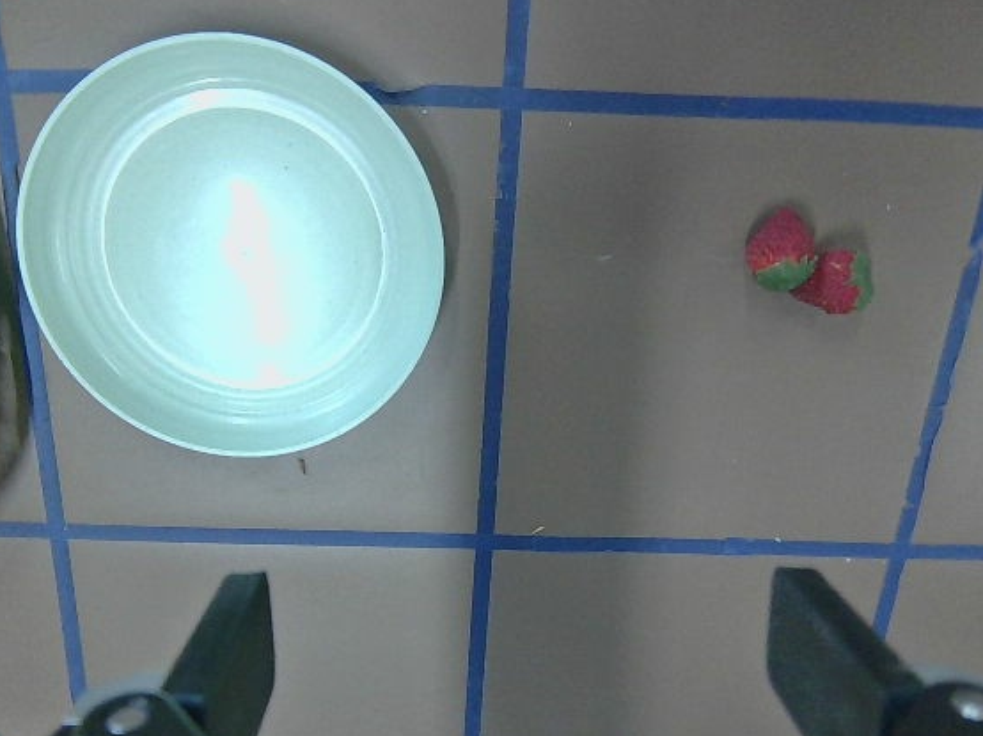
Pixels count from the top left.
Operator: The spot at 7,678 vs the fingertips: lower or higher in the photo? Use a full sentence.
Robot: In the photo, the spot at 7,678 appears lower than the fingertips.
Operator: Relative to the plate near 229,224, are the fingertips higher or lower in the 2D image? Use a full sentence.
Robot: The fingertips are lower in the 2D image.
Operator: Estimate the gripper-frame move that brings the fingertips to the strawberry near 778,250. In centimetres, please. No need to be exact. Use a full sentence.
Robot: The end effector reaches the strawberry near 778,250 with its fingertips after moving 13 centimeters to the right, 5 centimeters up and 25 centimeters forward.
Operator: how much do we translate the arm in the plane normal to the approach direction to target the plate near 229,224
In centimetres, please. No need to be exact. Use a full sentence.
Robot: Relative to where the gripper currently aims, the plate near 229,224 lies 13 centimeters to the left and 6 centimeters up.
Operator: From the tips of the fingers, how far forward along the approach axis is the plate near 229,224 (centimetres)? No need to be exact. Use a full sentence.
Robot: To be level with the plate near 229,224, the gripper must still advance 25 centimeters.
